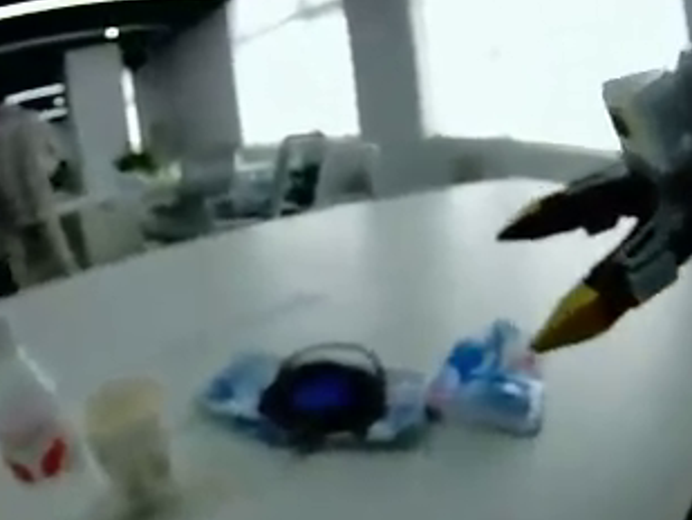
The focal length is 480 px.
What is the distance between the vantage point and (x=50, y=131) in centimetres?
238.8

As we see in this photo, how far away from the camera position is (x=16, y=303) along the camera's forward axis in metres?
0.829

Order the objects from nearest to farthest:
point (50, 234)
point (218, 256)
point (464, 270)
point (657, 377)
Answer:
point (657, 377) < point (464, 270) < point (218, 256) < point (50, 234)

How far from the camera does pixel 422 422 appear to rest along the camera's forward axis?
397 mm

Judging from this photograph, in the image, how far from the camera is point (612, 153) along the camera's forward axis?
2.175 m

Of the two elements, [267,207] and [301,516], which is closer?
[301,516]

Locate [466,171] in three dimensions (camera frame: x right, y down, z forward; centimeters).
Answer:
(76.4, -57.5, 291.6)

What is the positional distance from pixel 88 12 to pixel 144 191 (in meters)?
3.069

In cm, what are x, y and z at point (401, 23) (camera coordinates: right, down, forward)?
(41.9, -162.5, 295.4)

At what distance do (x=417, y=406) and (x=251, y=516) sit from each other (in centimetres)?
16.4

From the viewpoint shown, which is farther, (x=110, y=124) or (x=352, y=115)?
(x=110, y=124)

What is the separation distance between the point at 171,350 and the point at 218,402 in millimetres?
182

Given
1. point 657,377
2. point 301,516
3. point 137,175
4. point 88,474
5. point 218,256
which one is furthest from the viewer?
point 137,175

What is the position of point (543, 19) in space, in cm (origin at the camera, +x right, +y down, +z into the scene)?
(111.3, -138.1, 224.6)

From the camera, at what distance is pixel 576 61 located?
2.178 m

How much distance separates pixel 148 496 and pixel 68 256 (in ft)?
9.009

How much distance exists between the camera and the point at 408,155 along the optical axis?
3.232 m

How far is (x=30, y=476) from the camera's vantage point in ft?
0.767

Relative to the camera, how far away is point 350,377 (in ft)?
1.438

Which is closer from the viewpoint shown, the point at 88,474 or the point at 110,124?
the point at 88,474

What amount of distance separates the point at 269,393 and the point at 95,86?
19.484 feet

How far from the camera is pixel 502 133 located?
267.6 centimetres

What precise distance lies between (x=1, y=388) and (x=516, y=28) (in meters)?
2.868
